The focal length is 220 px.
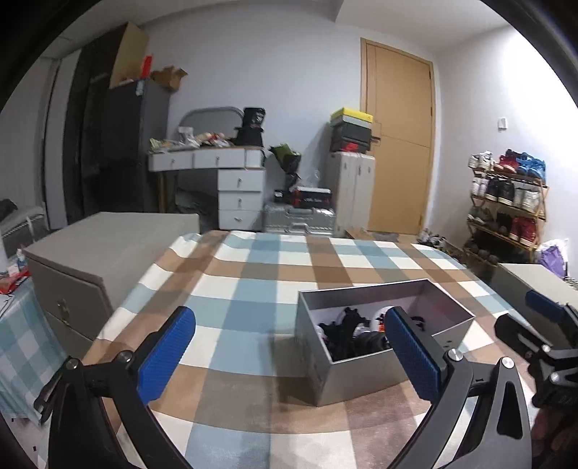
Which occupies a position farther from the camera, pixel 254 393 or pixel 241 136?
pixel 241 136

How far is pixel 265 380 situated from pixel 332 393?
6.6cm

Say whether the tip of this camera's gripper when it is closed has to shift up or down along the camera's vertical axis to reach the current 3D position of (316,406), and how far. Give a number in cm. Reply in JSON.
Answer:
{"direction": "down", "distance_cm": 10.2}

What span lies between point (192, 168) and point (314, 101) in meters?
1.239

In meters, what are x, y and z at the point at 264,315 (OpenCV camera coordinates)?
(-0.032, 0.088, 0.275)

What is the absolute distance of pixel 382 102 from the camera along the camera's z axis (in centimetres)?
172.2

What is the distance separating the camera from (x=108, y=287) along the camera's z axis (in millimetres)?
235

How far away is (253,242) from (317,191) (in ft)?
3.173

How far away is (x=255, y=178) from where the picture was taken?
61.01 inches

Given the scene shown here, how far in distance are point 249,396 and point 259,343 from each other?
6.9 cm

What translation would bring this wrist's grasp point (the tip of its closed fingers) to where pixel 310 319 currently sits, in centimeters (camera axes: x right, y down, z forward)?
(1.8, 2.7, 4.8)

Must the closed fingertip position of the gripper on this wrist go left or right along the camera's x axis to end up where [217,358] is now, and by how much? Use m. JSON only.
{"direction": "left", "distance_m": 0.073}

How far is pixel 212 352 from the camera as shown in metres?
0.205

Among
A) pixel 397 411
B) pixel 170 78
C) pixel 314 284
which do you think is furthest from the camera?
pixel 170 78

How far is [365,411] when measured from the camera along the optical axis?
5.77 inches

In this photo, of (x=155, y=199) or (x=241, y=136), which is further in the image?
(x=155, y=199)

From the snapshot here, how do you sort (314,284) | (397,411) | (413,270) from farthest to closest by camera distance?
1. (413,270)
2. (314,284)
3. (397,411)

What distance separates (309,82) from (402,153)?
1.156 m

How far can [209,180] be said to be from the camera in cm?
190.8

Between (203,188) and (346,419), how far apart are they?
6.898 ft

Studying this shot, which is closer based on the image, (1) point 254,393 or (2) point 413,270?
(1) point 254,393

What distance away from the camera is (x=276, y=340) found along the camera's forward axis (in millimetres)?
234

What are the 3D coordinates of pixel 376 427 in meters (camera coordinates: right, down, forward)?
(0.073, 0.152, 0.129)

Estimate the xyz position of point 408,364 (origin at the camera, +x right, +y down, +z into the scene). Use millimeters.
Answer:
(50, 49, 74)

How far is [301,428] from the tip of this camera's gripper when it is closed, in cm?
11.1

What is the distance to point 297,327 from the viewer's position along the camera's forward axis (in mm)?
226

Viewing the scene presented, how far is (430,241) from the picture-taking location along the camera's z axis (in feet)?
5.687
